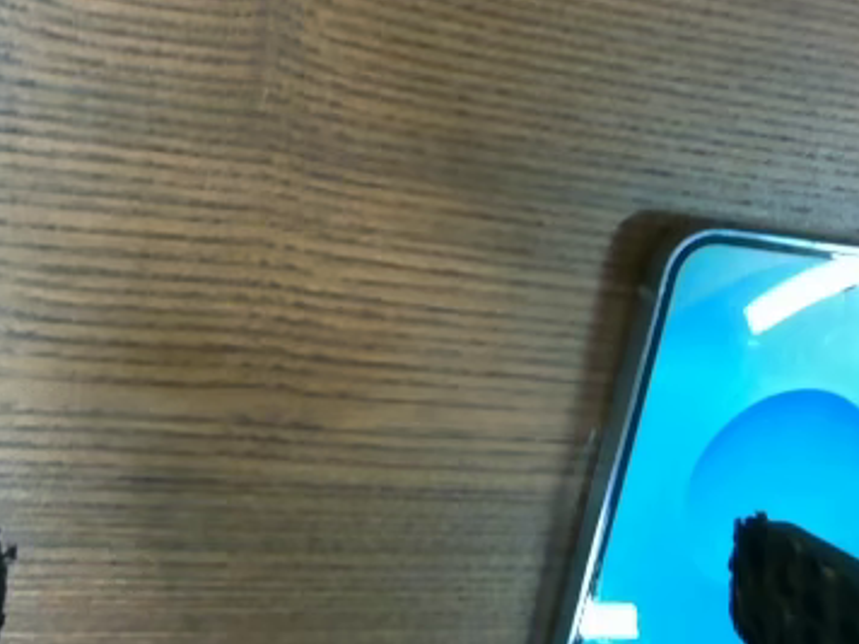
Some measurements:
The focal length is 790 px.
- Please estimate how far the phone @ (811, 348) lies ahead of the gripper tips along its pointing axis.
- Approximately 1.9 inches.
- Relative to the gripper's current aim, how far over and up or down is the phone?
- Shift 3.0 inches right and 0.0 inches up.
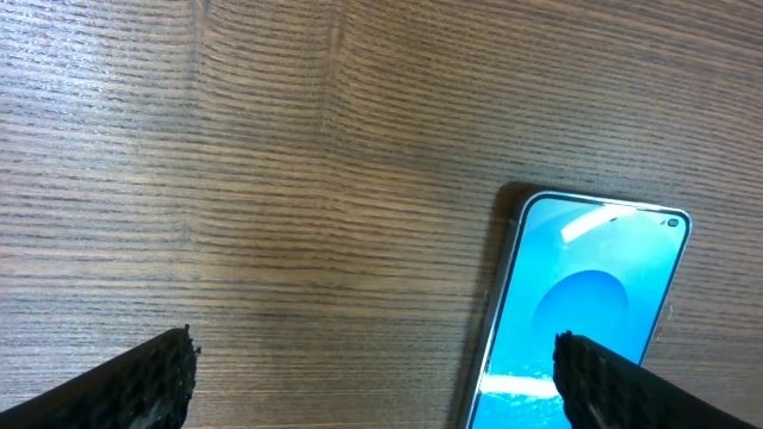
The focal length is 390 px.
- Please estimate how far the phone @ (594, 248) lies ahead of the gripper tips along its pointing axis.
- Approximately 1.9 inches.
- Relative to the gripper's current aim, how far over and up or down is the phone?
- Shift 3.0 inches right and 0.0 inches up.
